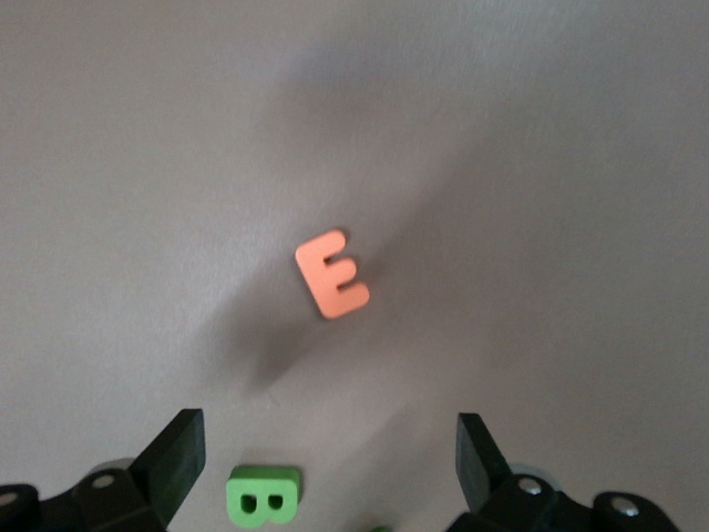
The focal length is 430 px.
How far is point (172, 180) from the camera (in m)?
0.167
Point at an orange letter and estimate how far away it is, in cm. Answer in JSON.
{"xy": [324, 276], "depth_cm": 16.9}
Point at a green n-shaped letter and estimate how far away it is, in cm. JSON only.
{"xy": [261, 492], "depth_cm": 18.6}
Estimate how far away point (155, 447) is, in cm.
12.1
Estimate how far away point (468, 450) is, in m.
0.134
